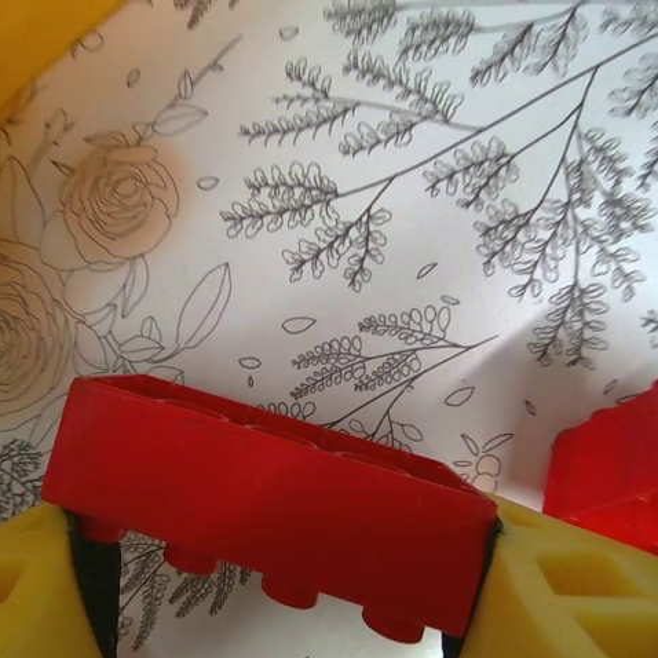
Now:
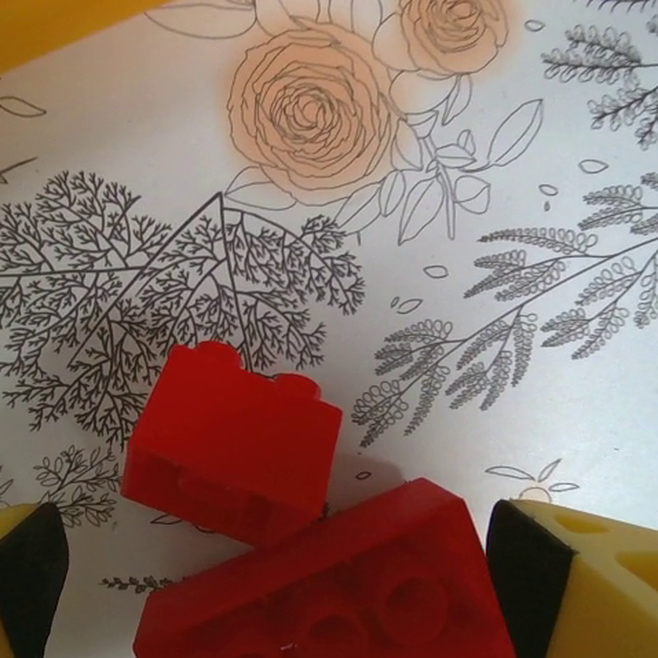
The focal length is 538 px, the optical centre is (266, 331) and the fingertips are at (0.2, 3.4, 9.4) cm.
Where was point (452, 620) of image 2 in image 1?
out of view
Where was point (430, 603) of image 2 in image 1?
out of view
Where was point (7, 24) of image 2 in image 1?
out of view
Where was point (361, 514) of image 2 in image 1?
out of view
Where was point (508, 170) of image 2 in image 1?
[201, 350]
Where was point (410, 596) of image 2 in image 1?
out of view
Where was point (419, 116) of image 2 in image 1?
[97, 314]
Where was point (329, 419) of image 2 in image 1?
out of view
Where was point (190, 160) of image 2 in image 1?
out of view
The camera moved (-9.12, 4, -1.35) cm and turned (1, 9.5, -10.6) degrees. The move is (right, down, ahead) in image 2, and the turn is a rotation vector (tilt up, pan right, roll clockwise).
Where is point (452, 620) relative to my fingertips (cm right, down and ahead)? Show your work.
Match in image 1: out of view, so can't triangulate
Estimated depth ~ 9.9 cm
Right of the camera = (x - centre x) * depth / focal length = (452 - 266) * 9.9 / 538 = 3.4 cm
Down from the camera = (y - centre y) * depth / focal length = (620 - 331) * 9.9 / 538 = 5.3 cm
Offset = (right, down, depth) - fingertips = (3.4, 5.3, 9.9) - (0.2, 3.4, 9.4) = (3.2, 1.9, 0.5) cm
Between the fingers? no
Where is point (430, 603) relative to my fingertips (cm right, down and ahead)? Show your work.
Match in image 1: out of view, so can't triangulate
Estimated depth ~ 9.9 cm
Right of the camera = (x - centre x) * depth / focal length = (430 - 266) * 9.9 / 538 = 3.0 cm
Down from the camera = (y - centre y) * depth / focal length = (603 - 331) * 9.9 / 538 = 5.0 cm
Offset = (right, down, depth) - fingertips = (3.0, 5.0, 9.9) - (0.2, 3.4, 9.4) = (2.8, 1.6, 0.5) cm
Between the fingers? maybe
